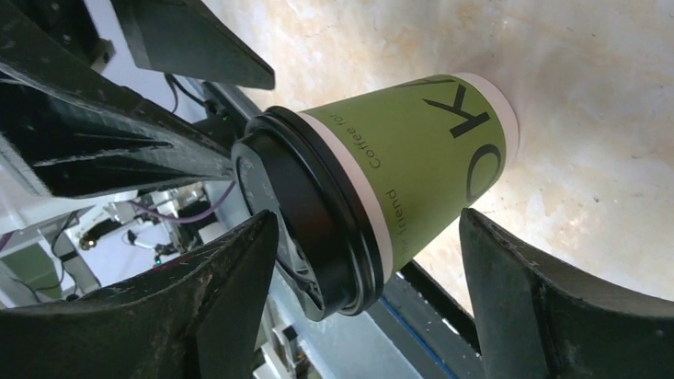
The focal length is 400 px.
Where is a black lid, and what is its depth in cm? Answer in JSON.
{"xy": [293, 181], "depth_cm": 13.2}
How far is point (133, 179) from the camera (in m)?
0.17
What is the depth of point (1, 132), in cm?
13.6
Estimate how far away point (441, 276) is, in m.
0.31
